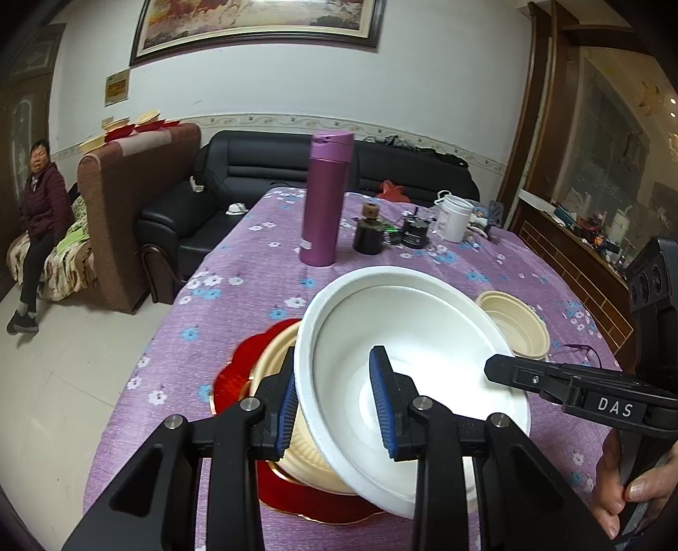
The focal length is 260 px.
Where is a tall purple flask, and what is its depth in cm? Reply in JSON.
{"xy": [333, 146], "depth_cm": 34.3}
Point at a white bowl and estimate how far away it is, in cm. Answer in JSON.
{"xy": [439, 339], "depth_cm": 17.5}
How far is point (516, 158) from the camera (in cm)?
138.2
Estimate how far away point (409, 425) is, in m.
0.073
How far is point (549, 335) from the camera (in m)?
0.388
